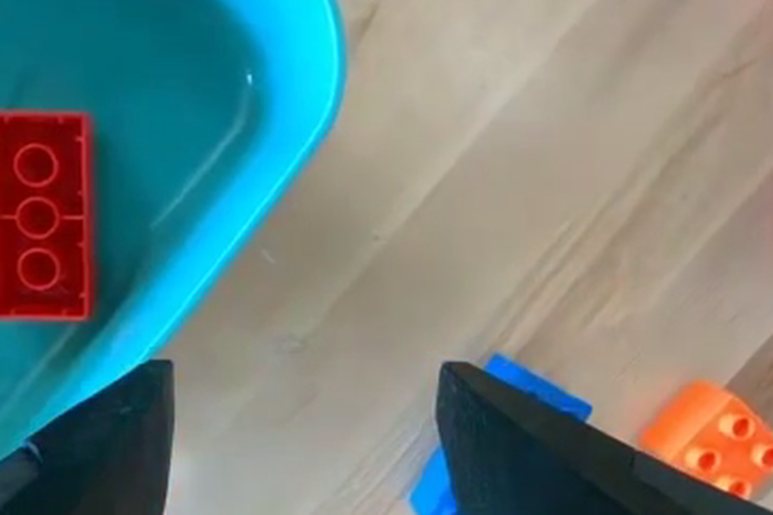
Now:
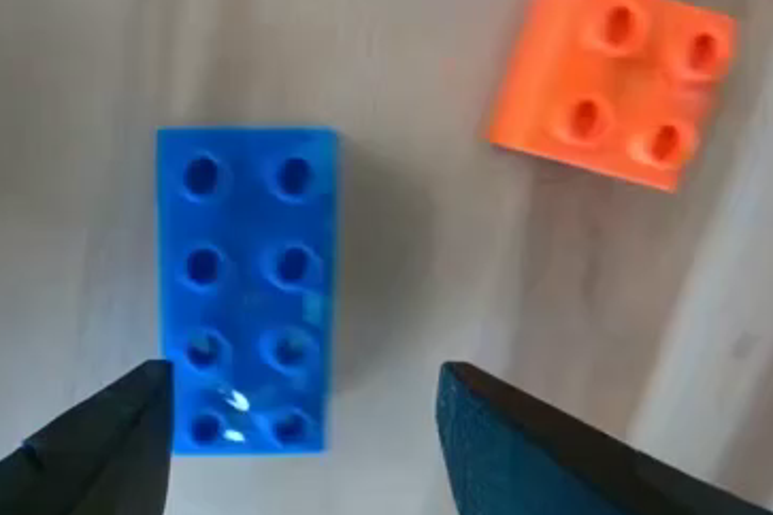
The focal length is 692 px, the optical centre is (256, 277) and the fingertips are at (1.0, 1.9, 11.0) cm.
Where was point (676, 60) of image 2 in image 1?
[757, 455]
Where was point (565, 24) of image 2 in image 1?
[715, 413]
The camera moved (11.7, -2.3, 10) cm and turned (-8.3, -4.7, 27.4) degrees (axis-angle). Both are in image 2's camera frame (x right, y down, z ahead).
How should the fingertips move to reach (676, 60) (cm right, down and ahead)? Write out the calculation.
Same point in image 1: (757, 455)
Lens distortion: small
Without the rotation = (757, 455) rotated by (8.3, 4.7, -27.4) degrees = (851, 85)
Disparity in x = 851 - 676 = 175 px
Pixels from centre = 851 - 256 = 595 px
Depth = (focal length × move right - pixels from centre × move ahead) / disparity = (692 × 11.7 - 595 × 10) / 175 = (8096.4 - 5950) / 175 = 2146.4 / 175 = 12.3 cm
Right of the camera = (x - centre x) × depth / focal length = (676 - 256) × 12.3 / 692 = 7.5 cm
Down from the camera = (y - centre y) × depth / focal length = (60 - 277) × 12.3 / 692 = -3.9 cm
From the fingertips = (right, down, depth) - fingertips = (7.5, -3.9, 12.3) - (1.0, 1.9, 11.0) = (6.5, -5.8, 1.3) cm
Between the fingers? no
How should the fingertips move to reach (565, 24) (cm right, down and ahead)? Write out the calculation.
Same point in image 1: (715, 413)
Lens distortion: small
Without the rotation = (715, 413) rotated by (8.3, 4.7, -27.4) degrees = (791, 66)
Disparity in x = 791 - 565 = 226 px
Pixels from centre = 791 - 256 = 535 px
Depth = (focal length × move right - pixels from centre × move ahead) / disparity = (692 × 11.7 - 535 × 10) / 226 = (8096.4 - 5350) / 226 = 2746.4 / 226 = 12.2 cm
Right of the camera = (x - centre x) × depth / focal length = (565 - 256) × 12.2 / 692 = 5.4 cm
Down from the camera = (y - centre y) × depth / focal length = (24 - 277) × 12.2 / 692 = -4.5 cm
From the fingertips = (right, down, depth) - fingertips = (5.4, -4.5, 12.2) - (1.0, 1.9, 11.0) = (4.4, -6.4, 1.2) cm
Between the fingers? no
